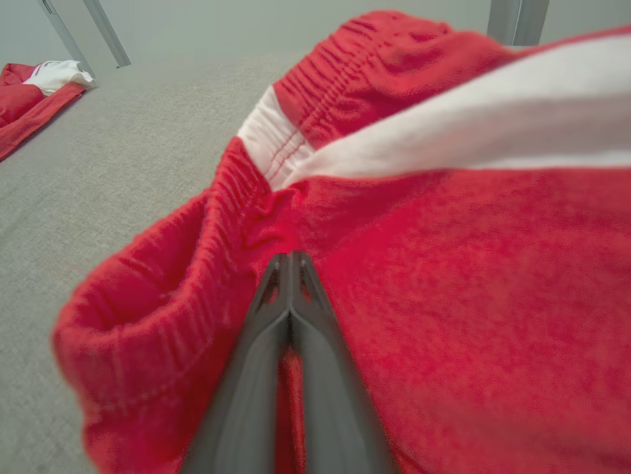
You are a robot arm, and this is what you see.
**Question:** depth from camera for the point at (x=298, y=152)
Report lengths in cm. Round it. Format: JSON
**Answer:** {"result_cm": 12}

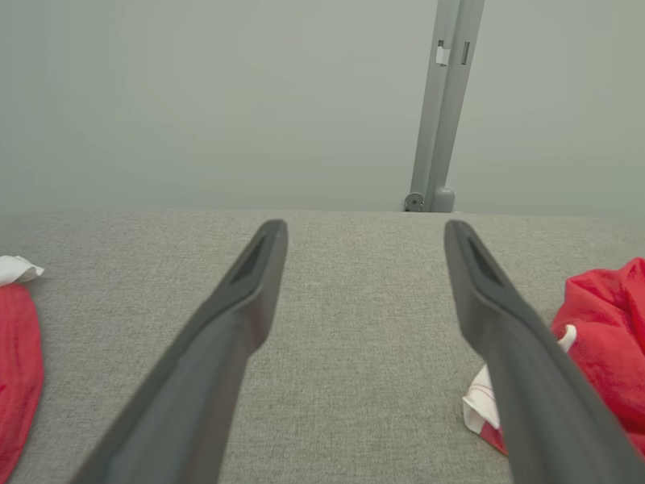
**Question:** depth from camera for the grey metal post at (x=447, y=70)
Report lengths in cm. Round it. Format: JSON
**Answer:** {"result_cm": 60}

